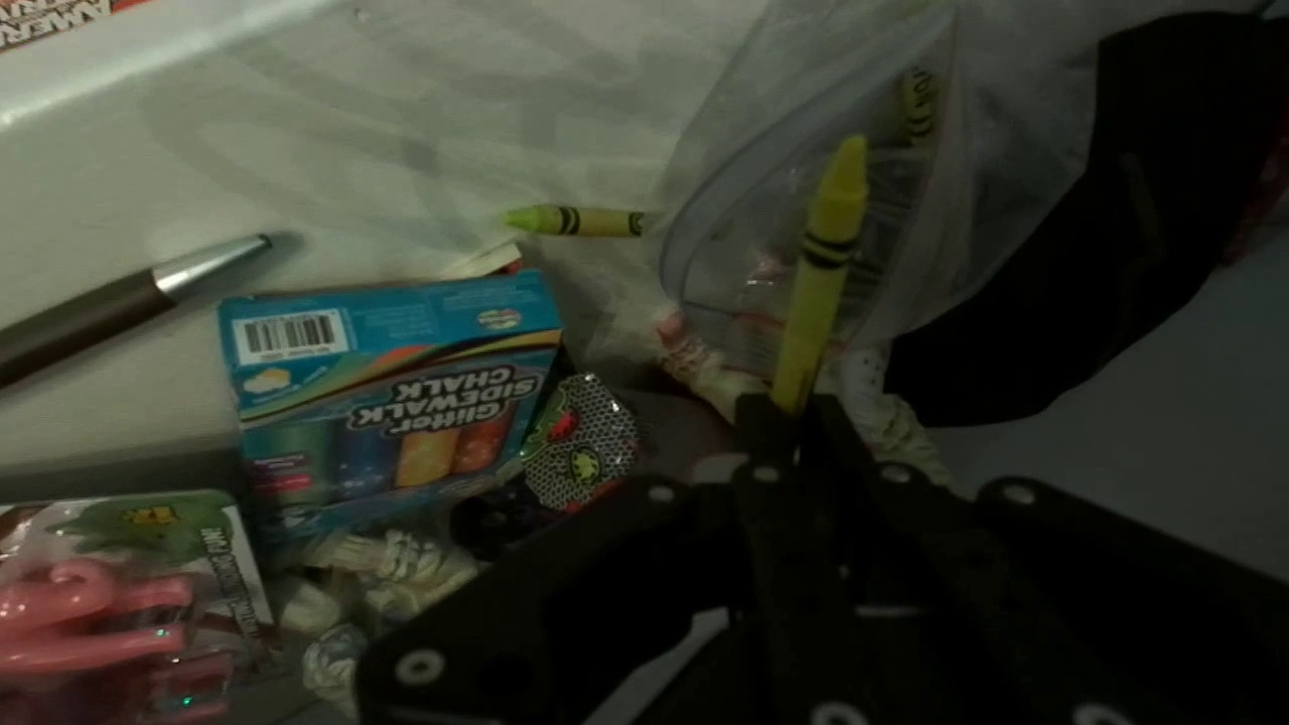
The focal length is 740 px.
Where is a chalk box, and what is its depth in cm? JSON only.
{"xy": [387, 376], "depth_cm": 19.8}
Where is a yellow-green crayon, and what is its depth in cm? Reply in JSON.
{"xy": [544, 220], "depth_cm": 21.6}
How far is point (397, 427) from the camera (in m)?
0.218
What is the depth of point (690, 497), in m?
0.121
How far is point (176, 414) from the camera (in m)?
0.205
